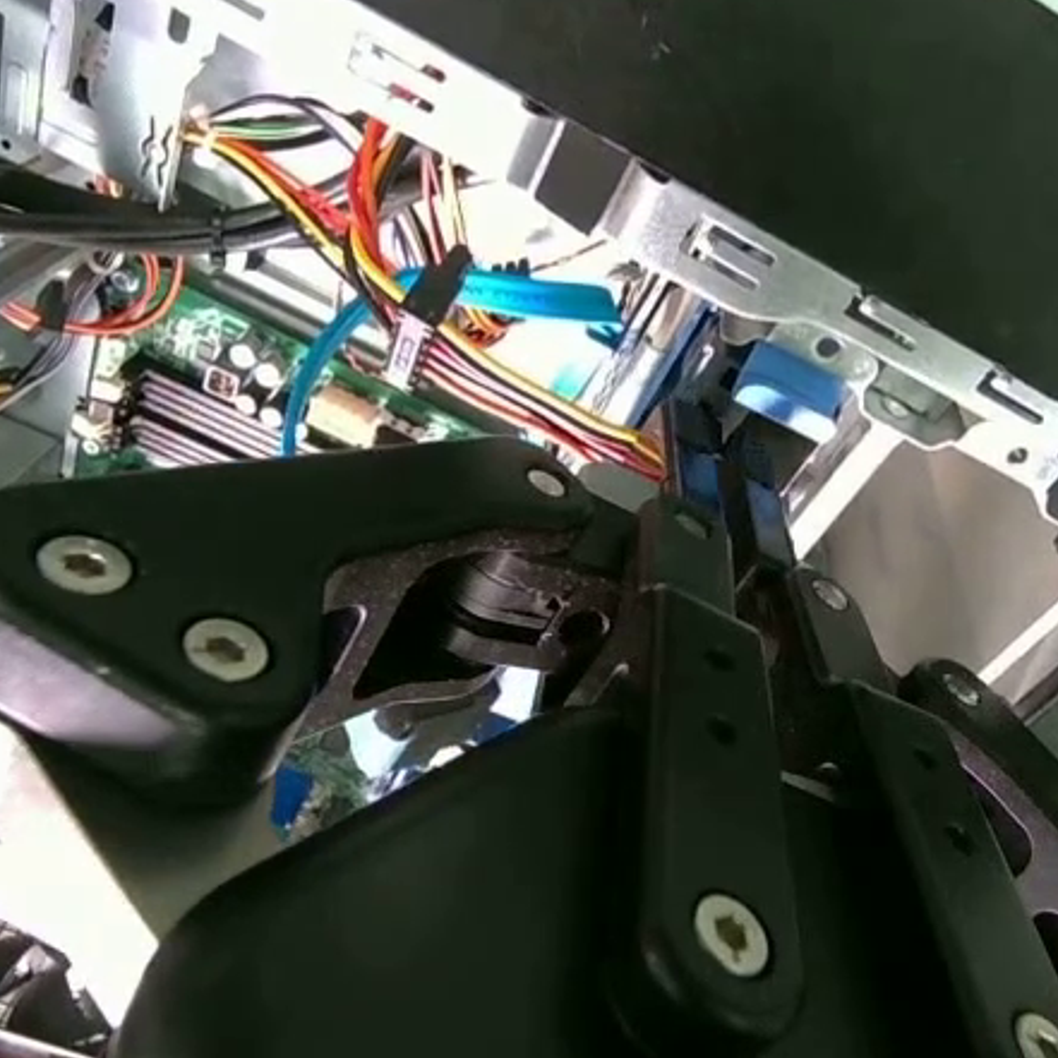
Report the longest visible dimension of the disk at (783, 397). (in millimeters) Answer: 17 millimetres
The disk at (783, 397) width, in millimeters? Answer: 10 millimetres
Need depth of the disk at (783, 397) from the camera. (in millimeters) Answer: 143 millimetres
